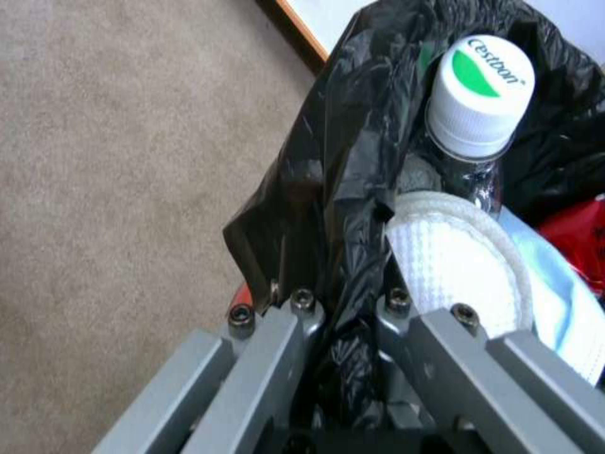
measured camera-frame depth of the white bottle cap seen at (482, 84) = 10.7 cm
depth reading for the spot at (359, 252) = 9.2 cm
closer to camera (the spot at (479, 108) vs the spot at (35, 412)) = the spot at (479, 108)
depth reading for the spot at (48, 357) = 42.3 cm
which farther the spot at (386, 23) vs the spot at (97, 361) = the spot at (97, 361)
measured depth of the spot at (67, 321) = 45.2 cm
